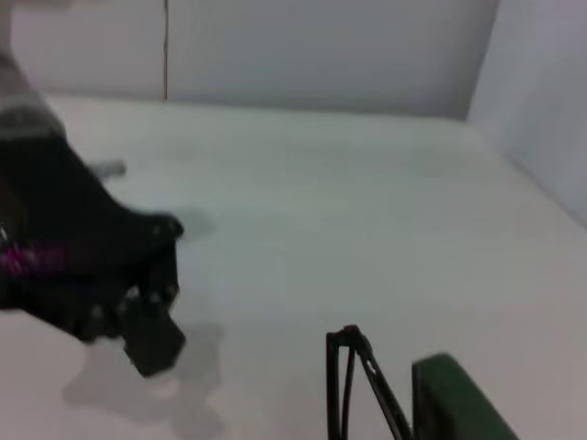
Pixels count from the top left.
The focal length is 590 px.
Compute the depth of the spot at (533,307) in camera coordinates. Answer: Somewhere near 461 mm.
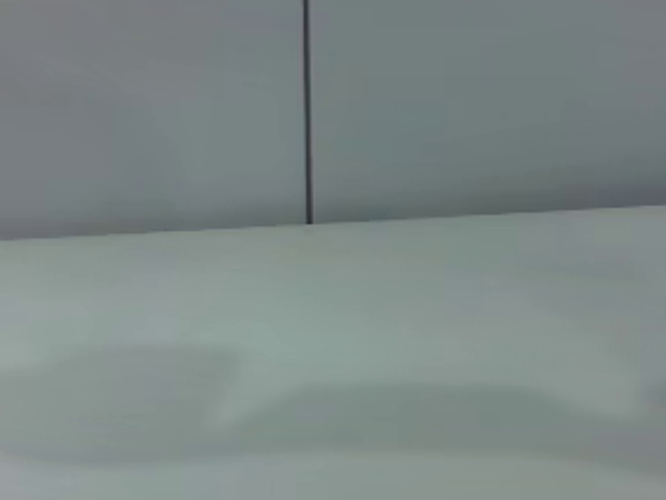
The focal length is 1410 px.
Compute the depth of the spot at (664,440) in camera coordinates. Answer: Somewhere near 536 mm.
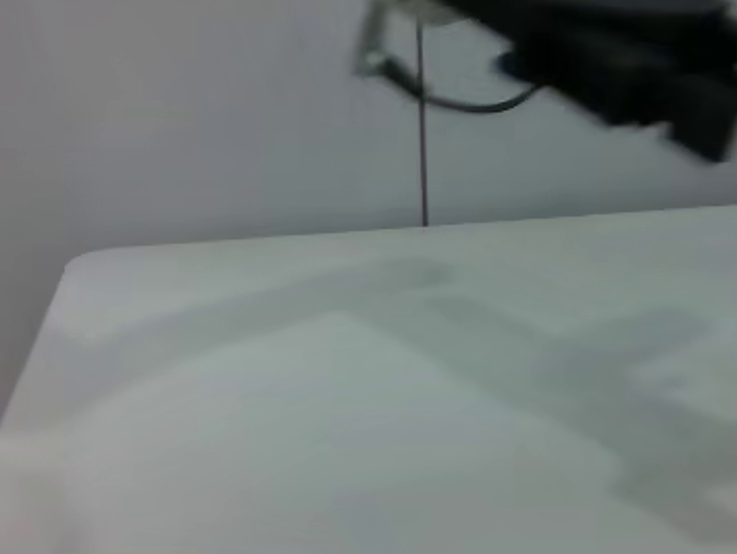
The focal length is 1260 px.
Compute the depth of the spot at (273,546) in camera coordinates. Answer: Somewhere near 437 mm.
